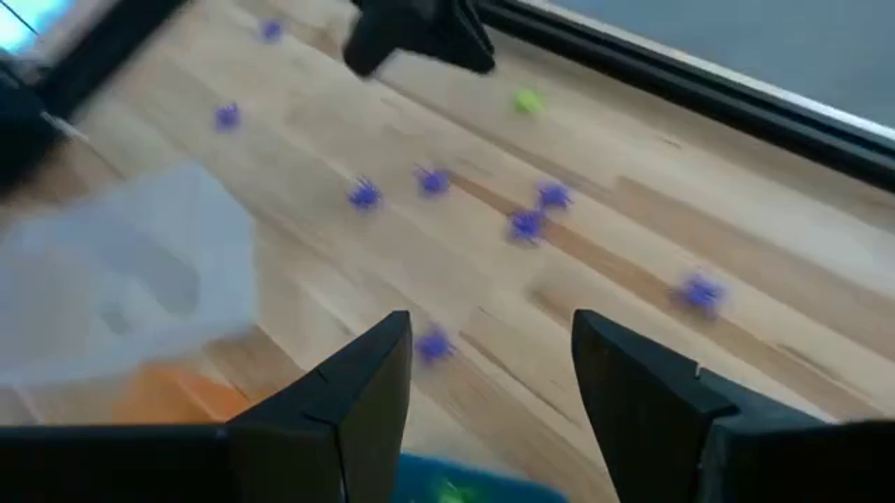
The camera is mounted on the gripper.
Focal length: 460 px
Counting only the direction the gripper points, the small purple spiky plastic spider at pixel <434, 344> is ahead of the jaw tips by 174 millimeters.
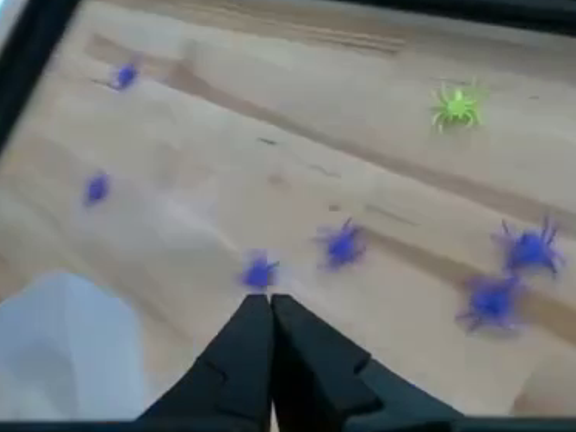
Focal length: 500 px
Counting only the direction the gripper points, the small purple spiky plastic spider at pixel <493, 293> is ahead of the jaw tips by 120 millimeters.
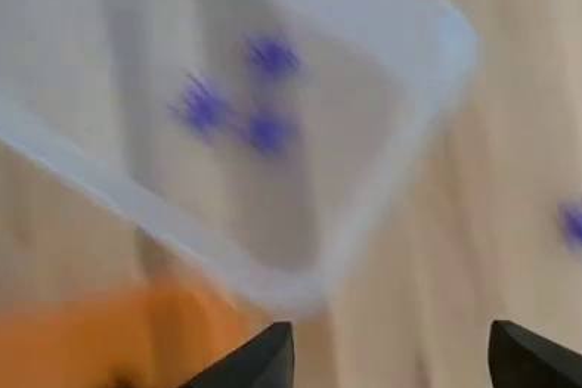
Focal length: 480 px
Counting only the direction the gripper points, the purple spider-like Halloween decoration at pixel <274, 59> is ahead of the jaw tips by 154 millimeters.
